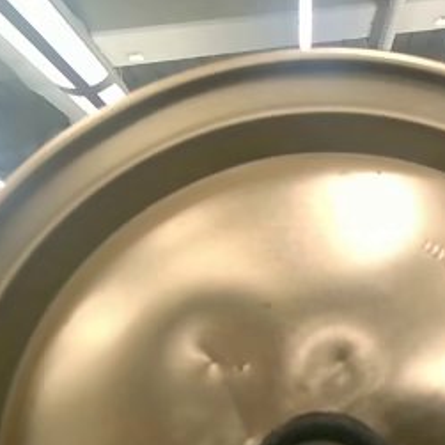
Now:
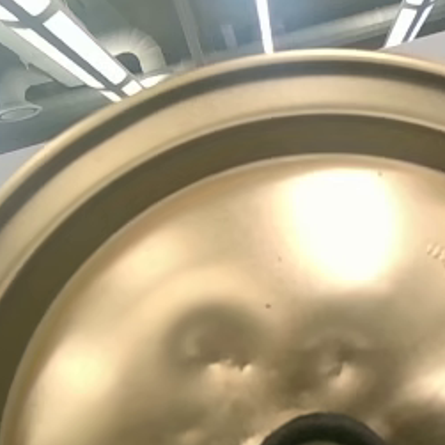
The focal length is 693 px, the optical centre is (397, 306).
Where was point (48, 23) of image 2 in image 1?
[102, 94]
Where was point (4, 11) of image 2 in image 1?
[63, 78]
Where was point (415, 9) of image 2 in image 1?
out of view
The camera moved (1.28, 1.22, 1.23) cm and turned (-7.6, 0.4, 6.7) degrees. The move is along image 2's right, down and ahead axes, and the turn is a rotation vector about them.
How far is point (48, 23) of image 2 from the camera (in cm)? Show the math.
Match in image 1: (102, 94)
Lens distortion: too large to triangulate
Estimated depth ≈ 260.4 cm
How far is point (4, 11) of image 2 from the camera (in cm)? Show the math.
Match in image 1: (63, 78)
Lens distortion: too large to triangulate
Estimated depth ≈ 242.5 cm
